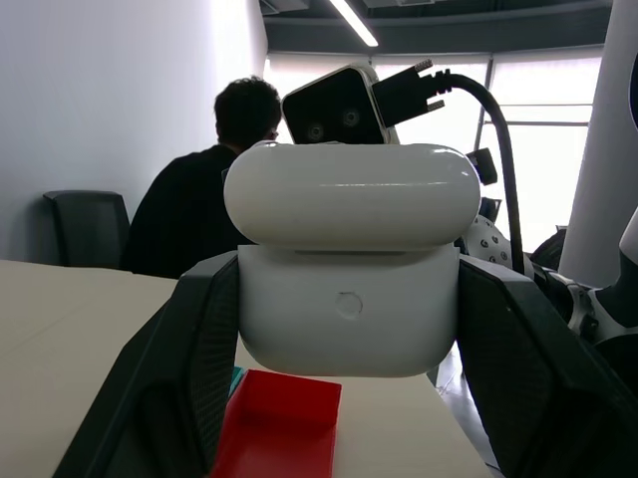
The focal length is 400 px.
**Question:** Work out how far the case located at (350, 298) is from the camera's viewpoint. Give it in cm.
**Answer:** 8.6 cm.

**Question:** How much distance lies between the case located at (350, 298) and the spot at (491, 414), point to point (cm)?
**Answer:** 3.6 cm.

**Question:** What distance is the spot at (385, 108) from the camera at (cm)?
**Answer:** 19.0 cm.

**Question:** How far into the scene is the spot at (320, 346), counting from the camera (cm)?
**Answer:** 8.6 cm.

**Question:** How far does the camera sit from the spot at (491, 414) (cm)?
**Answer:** 7.5 cm.

